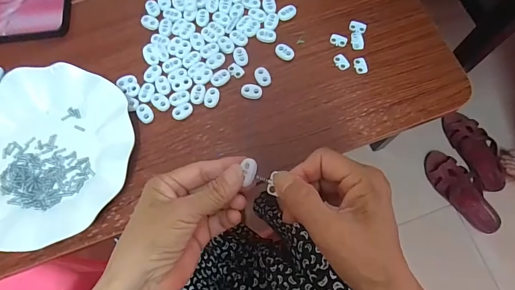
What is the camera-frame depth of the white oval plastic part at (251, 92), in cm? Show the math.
Edge pixels: (240, 91), (262, 91)
True span parallel to the image plane ≈ 2.4 cm
Span in pixels = 262 − 240 = 22 px
Focal length ≈ 340 px
Distance from the camera = focal length × true span ÷ span in pixels = 340 × 2.4 ÷ 22 = 37.1 cm
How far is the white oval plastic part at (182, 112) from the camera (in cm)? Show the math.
Edge pixels: (172, 116), (192, 106)
True span parallel to the image plane ≈ 2.4 cm
Span in pixels = √((192 − 172)² + (116 − 106)²) = 22 px
Distance from the camera = focal length × true span ÷ span in pixels = 340 × 2.4 ÷ 22 = 37.1 cm
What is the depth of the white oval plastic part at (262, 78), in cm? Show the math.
Edge pixels: (262, 67), (262, 86)
True span parallel to the image plane ≈ 2.2 cm
Span in pixels = 86 − 67 = 19 px
Distance from the camera = focal length × true span ÷ span in pixels = 340 × 2.2 ÷ 19 = 39.4 cm
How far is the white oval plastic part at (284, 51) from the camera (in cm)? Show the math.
Edge pixels: (275, 52), (294, 52)
True span parallel to the image plane ≈ 2.2 cm
Span in pixels = 294 − 275 = 19 px
Distance from the camera = focal length × true span ÷ span in pixels = 340 × 2.2 ÷ 19 = 39.4 cm
